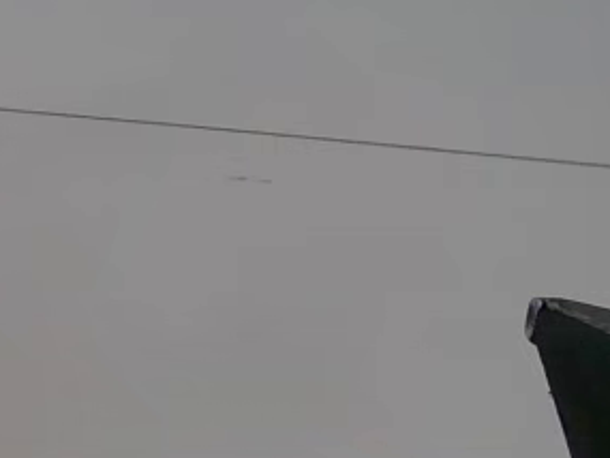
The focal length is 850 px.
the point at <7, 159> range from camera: 23.9 cm
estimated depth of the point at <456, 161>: 29.1 cm
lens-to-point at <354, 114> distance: 29.7 cm
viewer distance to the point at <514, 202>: 28.1 cm
